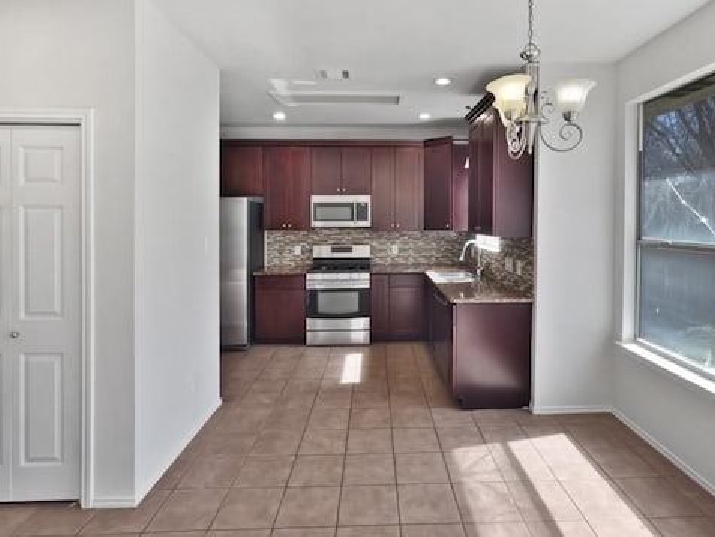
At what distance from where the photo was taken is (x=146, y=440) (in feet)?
9.81

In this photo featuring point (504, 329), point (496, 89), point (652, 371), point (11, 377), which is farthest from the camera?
point (504, 329)

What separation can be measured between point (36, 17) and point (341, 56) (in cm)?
180

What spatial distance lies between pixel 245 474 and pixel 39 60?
2416mm

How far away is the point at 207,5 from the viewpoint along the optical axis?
3.02m

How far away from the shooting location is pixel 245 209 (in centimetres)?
634

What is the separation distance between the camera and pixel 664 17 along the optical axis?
120 inches

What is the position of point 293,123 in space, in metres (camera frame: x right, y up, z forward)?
(-0.75, 1.70, 6.61)

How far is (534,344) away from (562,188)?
1.18 m

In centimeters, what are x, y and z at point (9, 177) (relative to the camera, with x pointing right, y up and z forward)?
(-173, 45, 287)

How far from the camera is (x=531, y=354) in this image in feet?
13.7

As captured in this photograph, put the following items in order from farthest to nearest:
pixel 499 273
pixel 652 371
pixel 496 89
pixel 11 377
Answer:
pixel 499 273 → pixel 652 371 → pixel 11 377 → pixel 496 89

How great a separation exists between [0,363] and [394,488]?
2.12m

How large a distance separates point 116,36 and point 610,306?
142 inches

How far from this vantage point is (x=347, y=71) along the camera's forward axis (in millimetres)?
4244

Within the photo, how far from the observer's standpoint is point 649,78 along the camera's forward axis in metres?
3.48

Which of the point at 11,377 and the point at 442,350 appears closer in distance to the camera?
the point at 11,377

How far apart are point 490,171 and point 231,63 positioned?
83.9 inches

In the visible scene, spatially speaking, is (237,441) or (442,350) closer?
(237,441)

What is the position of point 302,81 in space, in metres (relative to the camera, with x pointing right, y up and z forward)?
(-0.44, 1.50, 4.55)

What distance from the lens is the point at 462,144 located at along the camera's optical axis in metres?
6.53

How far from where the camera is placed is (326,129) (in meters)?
6.98

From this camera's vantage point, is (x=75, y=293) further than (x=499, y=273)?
No
